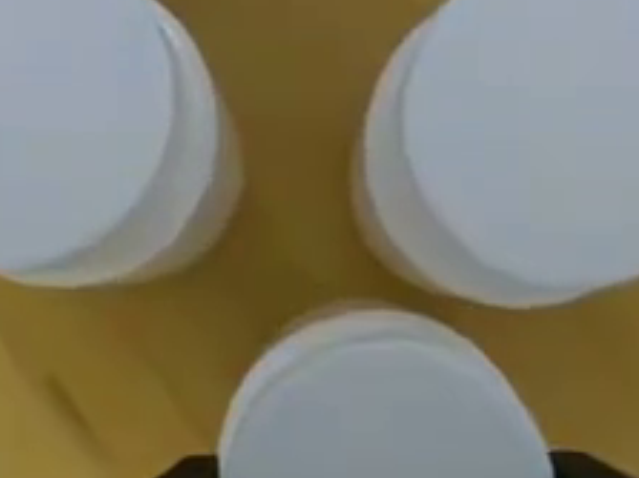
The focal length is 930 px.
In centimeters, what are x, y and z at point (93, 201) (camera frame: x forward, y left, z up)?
(9.7, 2.3, 0.4)

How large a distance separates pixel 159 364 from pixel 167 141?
78 millimetres

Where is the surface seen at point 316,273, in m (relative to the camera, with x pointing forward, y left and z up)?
(0.167, 0.001, -0.006)

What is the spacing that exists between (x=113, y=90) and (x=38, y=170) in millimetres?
11

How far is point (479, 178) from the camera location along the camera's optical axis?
0.096 metres

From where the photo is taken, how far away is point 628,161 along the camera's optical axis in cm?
9.7

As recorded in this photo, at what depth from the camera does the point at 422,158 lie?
0.317ft

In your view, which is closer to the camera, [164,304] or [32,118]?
[32,118]

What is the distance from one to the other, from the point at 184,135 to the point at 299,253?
65 mm

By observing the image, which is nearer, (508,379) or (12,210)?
(12,210)

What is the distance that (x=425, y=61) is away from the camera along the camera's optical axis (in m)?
0.097

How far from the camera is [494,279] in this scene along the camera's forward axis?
9.9cm

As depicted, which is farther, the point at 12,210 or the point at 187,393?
the point at 187,393

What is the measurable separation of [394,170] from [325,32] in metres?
0.070

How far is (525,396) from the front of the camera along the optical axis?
16.7 centimetres

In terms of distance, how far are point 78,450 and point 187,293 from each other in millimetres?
35

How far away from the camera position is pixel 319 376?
3.74 inches

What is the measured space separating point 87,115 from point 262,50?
7.5 cm

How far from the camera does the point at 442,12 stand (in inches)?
3.84

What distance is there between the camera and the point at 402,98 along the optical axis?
9.8cm

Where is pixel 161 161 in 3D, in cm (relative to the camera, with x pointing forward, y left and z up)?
(9.8, 1.6, 0.8)
